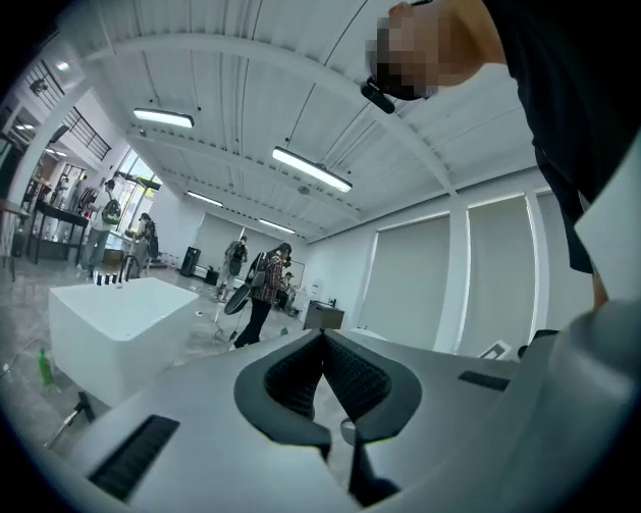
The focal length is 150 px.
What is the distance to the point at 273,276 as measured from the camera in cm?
171.2

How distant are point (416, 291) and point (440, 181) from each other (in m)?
1.548

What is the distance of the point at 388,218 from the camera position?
285.6 centimetres

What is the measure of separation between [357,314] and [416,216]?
2.072 m

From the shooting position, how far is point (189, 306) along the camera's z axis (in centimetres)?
133.4

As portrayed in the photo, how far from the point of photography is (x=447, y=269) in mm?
1692

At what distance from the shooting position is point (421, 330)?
1761 millimetres

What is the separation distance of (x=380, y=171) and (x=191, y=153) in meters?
3.690

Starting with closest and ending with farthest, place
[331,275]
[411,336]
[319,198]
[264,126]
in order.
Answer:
1. [264,126]
2. [411,336]
3. [319,198]
4. [331,275]

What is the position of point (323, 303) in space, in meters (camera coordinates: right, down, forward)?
(0.071, 1.107, 3.543)

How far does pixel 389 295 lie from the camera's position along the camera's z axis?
2432 mm

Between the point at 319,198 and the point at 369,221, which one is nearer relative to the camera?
the point at 319,198

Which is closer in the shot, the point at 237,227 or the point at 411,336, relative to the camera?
the point at 411,336

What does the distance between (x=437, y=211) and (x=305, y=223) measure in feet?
11.668

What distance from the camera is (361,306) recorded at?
2898 mm

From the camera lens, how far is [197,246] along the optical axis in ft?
13.550

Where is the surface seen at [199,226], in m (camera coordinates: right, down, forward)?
(-3.821, -0.929, 4.102)

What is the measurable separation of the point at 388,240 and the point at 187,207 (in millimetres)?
5839

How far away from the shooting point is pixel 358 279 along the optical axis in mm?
3078

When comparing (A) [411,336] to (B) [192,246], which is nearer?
(A) [411,336]

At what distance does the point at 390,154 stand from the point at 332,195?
57.16 inches

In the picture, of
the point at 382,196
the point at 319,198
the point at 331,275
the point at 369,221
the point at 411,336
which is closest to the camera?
the point at 411,336

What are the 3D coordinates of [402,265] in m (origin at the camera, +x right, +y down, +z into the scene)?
(1.354, 0.154, 2.387)
